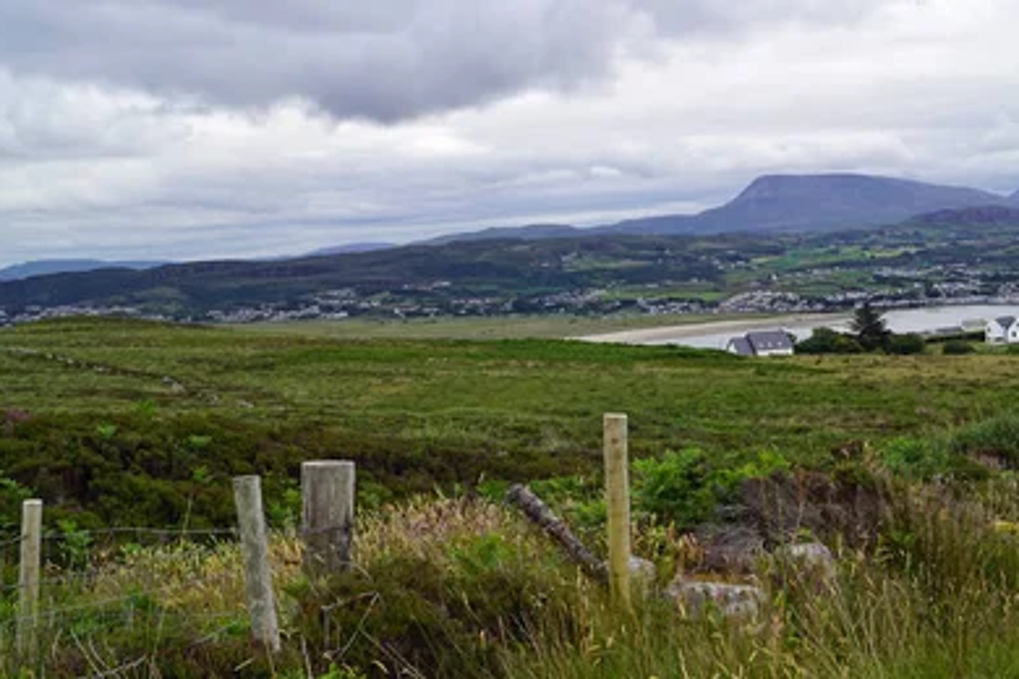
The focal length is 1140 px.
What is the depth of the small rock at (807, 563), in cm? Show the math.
Endpoints: (778, 553), (832, 553)
Actual span ≈ 29.9 cm
Span in the image = 832 − 778 = 54 px
Distance from the camera = focal length × actual span ÷ span in the image = 1140 × 29.9 ÷ 54 = 631.2 cm
